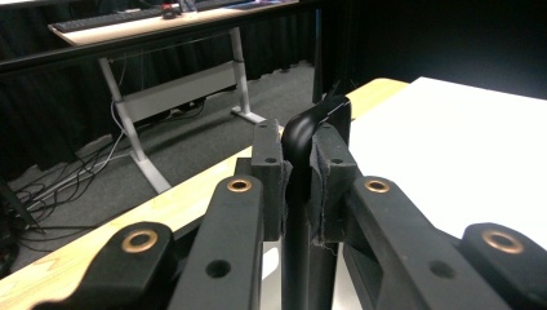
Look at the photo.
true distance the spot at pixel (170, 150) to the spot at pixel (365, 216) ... 1.741 m
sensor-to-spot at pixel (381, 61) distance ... 1.434 m
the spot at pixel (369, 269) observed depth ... 0.073 m
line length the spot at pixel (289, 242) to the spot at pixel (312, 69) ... 2.744 m
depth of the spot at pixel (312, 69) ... 2.690 m
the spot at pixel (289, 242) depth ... 0.113 m
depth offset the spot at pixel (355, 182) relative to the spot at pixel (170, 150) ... -1.608 m
